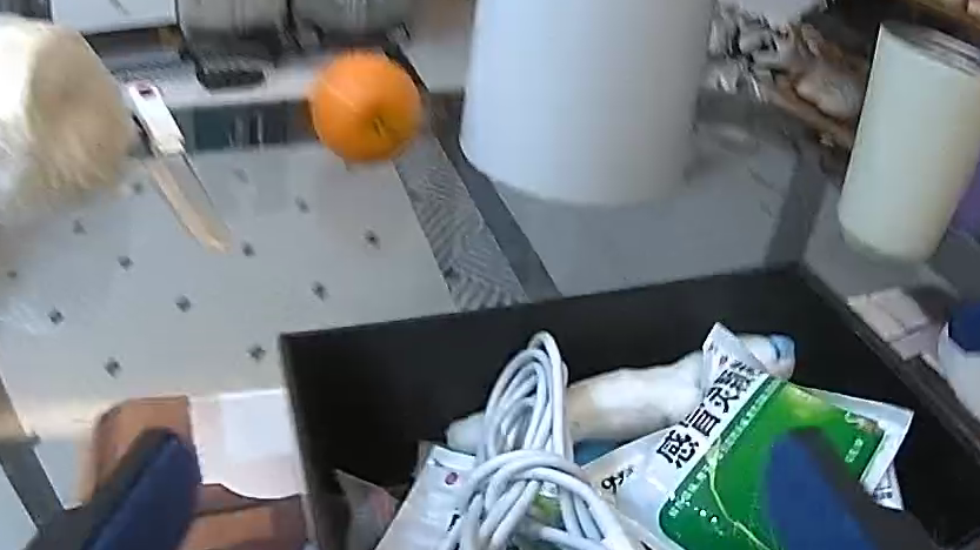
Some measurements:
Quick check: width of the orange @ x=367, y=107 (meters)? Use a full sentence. A gripper closing on the orange @ x=367, y=107 needs an opening of about 0.066 meters.
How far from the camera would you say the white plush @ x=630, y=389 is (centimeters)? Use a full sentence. From where the picture was taken, the white plush @ x=630, y=389 is about 19.3 centimeters away.
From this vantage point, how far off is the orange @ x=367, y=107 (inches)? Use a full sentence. The orange @ x=367, y=107 is at a depth of 15.3 inches.
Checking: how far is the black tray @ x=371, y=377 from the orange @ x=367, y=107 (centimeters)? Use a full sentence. As the crow flies, the black tray @ x=371, y=377 to the orange @ x=367, y=107 is 22.6 centimeters.
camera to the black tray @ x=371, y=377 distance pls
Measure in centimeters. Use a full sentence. Seen from the camera, the black tray @ x=371, y=377 lies at a depth of 19.1 centimeters.
